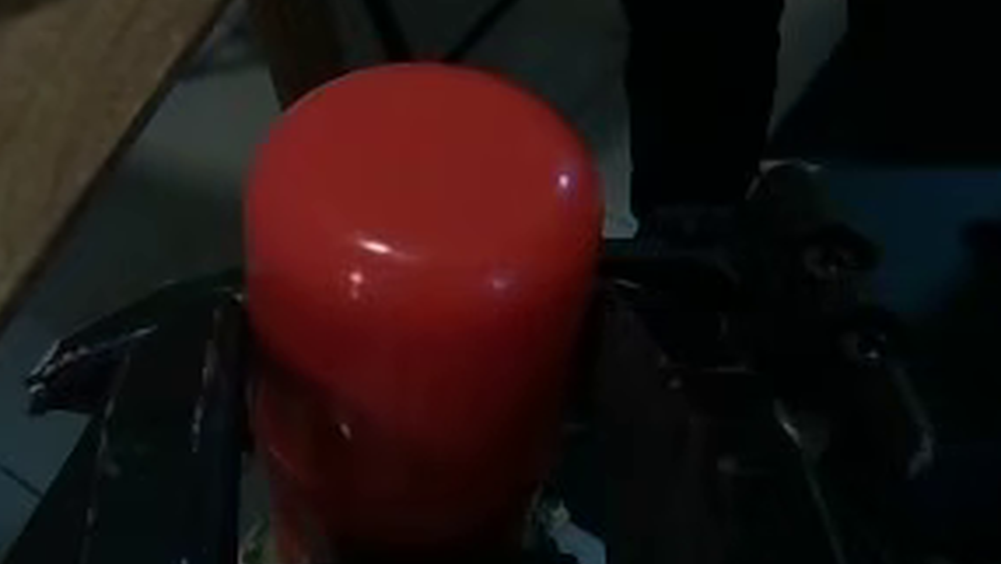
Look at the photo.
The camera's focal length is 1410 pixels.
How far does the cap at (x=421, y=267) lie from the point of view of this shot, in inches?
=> ~3.9 inches
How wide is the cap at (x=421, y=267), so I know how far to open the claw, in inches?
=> ~1.0 inches
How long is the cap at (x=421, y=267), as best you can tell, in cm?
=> ~4.1 centimeters
